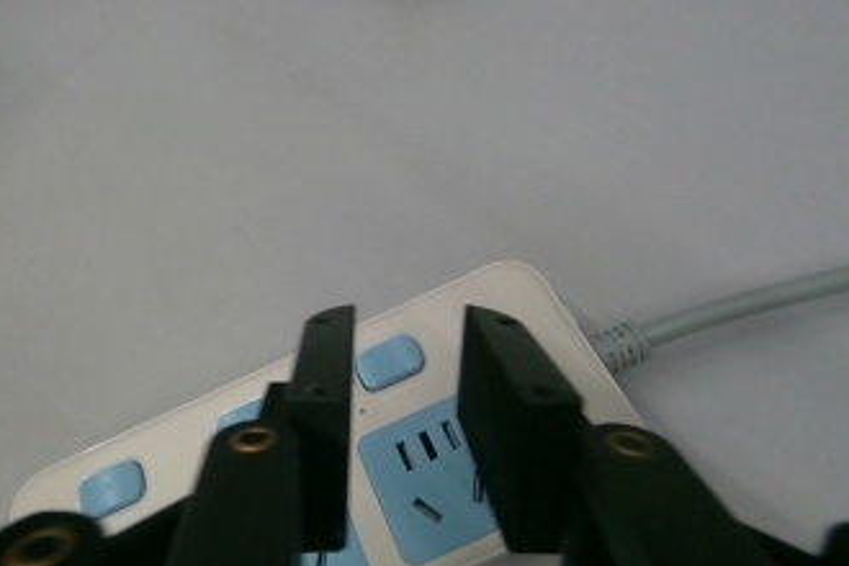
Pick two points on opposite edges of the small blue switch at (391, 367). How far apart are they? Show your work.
True size: about 1.1 cm
Endpoints: (381, 344), (398, 382)
Size in the image = sqrt((398 - 381)^2 + (382 - 344)^2) = 42 px
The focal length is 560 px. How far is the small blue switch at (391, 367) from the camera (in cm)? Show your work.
Depth = focal length * true size / size in the image = 560 * 1.1 / 42 = 14.7 cm
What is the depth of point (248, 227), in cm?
21.9
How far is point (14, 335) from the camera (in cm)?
22.1
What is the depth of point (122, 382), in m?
0.201
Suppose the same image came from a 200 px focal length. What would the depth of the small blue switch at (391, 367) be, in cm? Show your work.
Depth = focal length * true size / size in the image = 200 * 1.1 / 42 = 5.2 cm
